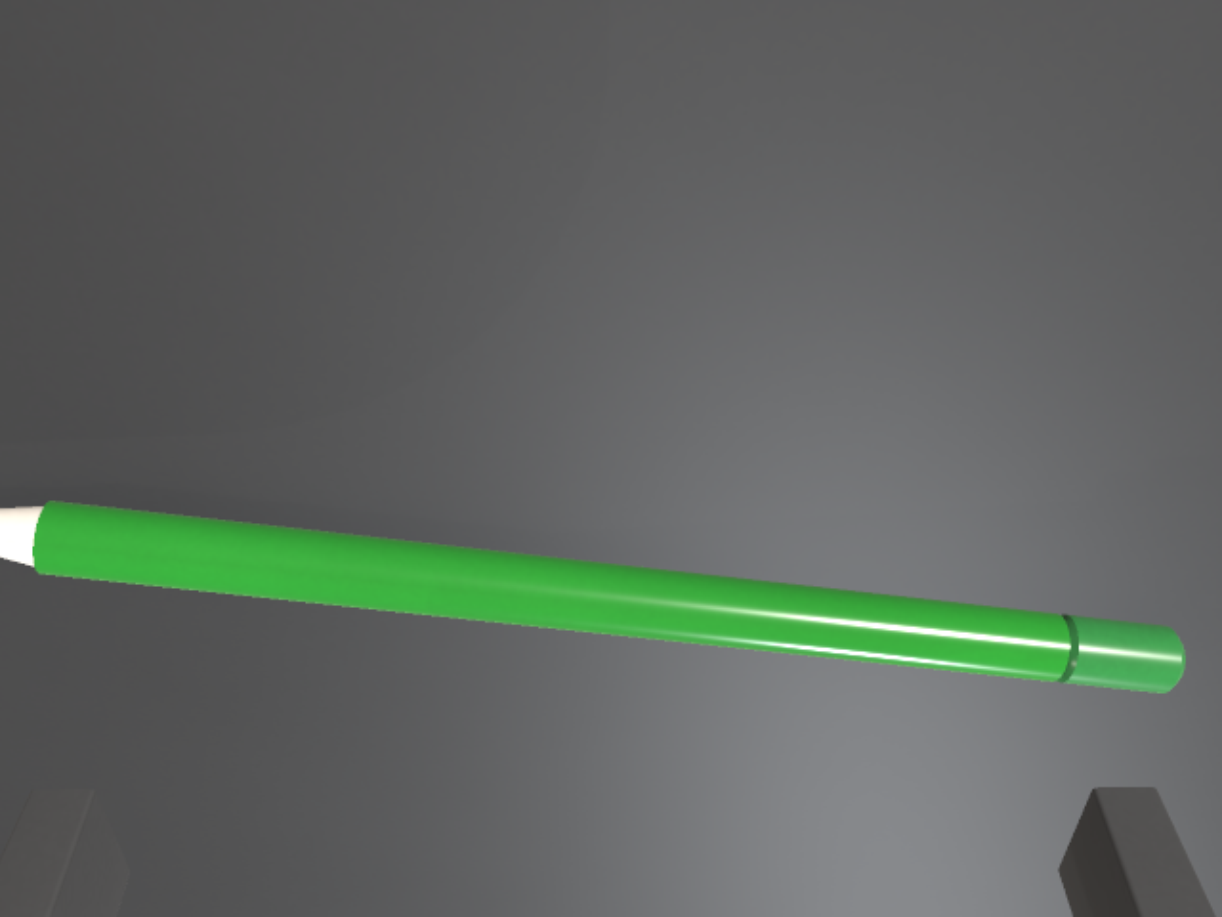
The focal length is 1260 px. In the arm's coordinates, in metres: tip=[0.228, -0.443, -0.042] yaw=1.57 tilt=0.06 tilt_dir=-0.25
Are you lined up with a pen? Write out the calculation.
Pen: at (562, 593)
Spot straight below the gripper: (597, 624)
Offset right in the picture ≈ -0.004 m
Offset up in the picture ≈ 0.007 m
Picture right, in the arm's axes = (cos(yaw), sin(yaw)) = (cos(1.57), sin(1.57)) = (0.001, 1.000)
Picture up, in the arm's axes = (-sin(yaw), cos(yaw)) = (-1.000, 0.001)
Move = offset right × picture right + offset up × picture up = -0.004 × (0.001, 1.000) + 0.007 × (-1.000, 0.001) = (-0.007, -0.004) m
New position = tip + move = (0.228, -0.443) + (-0.007, -0.004) = (0.221, -0.447) m
Length of the move = √((-0.007)² + (-0.004)²) = 0.008 m
Lined up (within 0.02 m)? 0.008 < 0.02, so yes
